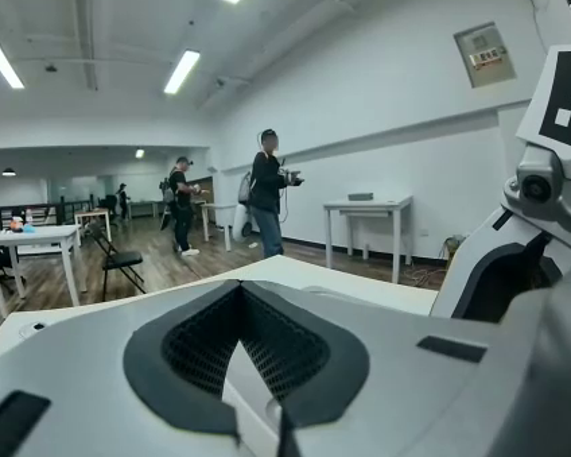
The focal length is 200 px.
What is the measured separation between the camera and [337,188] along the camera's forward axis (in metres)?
2.826

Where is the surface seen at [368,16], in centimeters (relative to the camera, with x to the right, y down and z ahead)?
(119.4, -243.9, 163.1)

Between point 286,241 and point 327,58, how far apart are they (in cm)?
302.3

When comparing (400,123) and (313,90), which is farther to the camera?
(313,90)

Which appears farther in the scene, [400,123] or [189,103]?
[189,103]

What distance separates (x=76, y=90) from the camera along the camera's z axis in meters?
2.060

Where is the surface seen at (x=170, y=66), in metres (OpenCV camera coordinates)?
(-1.986, -2.859, 2.489)

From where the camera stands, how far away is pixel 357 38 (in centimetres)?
184.7

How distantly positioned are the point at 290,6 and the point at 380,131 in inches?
82.74

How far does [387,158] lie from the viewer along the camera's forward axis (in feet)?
7.448

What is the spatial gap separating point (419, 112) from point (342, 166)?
115.5cm

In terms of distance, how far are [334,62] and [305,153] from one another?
137.7 centimetres

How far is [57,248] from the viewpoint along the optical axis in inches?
99.91

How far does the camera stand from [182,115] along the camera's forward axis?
3.861m

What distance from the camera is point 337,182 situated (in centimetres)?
280.2

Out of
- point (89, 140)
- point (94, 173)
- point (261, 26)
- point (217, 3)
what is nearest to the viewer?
point (217, 3)

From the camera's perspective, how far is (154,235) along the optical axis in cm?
440.9

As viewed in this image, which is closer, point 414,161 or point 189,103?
point 414,161

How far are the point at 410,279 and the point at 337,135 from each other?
74.75 inches

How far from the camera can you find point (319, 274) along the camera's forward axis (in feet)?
1.918

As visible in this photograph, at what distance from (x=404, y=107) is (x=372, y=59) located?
2.302 ft

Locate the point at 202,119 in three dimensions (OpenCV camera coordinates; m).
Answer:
(-2.010, -2.688, 4.252)

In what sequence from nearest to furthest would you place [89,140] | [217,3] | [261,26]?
[217,3]
[261,26]
[89,140]
